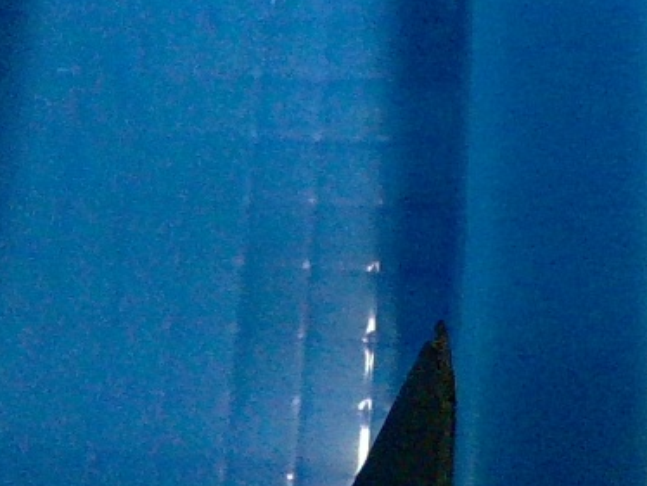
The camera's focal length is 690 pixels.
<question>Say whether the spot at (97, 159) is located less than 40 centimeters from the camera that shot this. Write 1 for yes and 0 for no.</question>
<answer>1</answer>
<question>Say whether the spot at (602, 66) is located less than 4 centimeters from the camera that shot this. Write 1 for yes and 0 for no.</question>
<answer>0</answer>
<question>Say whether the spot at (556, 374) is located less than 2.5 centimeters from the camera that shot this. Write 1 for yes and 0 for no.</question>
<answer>0</answer>
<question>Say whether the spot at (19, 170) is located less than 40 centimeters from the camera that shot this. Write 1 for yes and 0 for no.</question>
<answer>1</answer>
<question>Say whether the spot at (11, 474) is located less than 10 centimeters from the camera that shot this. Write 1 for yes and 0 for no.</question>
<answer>0</answer>
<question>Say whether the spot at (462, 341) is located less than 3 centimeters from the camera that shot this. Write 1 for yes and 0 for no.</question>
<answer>0</answer>
